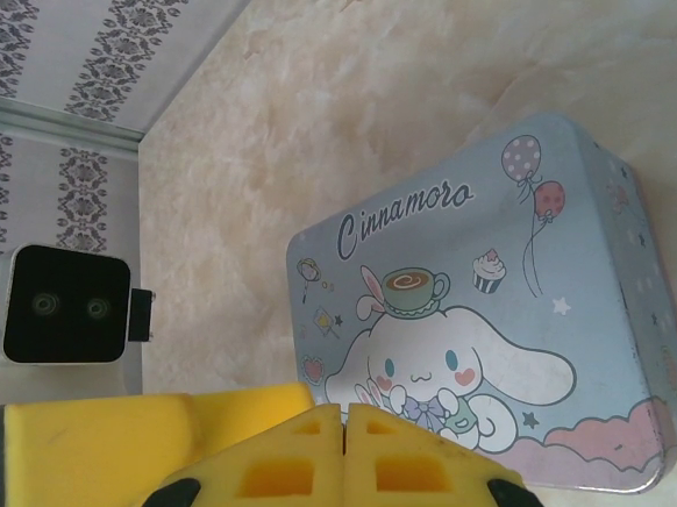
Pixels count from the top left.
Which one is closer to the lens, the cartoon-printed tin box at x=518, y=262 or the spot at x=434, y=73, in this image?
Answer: cartoon-printed tin box at x=518, y=262
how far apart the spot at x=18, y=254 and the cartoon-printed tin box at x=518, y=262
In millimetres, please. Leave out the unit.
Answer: 178
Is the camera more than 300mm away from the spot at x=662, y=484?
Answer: no
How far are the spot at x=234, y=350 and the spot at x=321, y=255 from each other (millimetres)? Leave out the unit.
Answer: 256
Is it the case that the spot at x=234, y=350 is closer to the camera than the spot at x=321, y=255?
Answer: no
